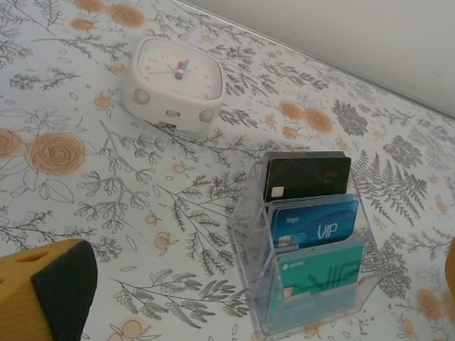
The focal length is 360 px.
Question: Right or left: which direction should I push the blue card at pixel (304, 225) to widen its gap from the photo's centre line?
Answer: Right.

Question: Suppose the image is mirrored so that its top and bottom trade places. Is the blue card at pixel (304, 225) then on the left or right side?
Answer: Right.

